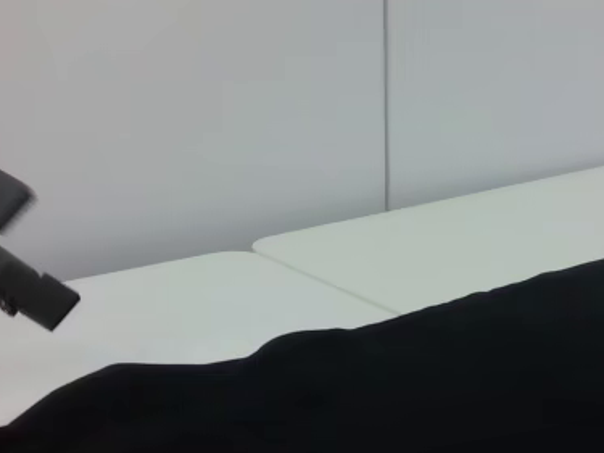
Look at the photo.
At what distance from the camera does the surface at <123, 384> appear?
About 572 millimetres from the camera.
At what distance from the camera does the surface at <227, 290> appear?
About 754 millimetres from the camera.
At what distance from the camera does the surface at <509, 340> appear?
About 621 millimetres from the camera.
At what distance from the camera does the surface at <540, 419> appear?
About 512 millimetres from the camera.
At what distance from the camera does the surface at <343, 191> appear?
About 977 millimetres from the camera.
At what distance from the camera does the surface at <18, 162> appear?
About 826 millimetres from the camera.
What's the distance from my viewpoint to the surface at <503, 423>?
Around 510 millimetres.
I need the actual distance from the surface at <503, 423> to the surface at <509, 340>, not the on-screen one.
approx 119 millimetres
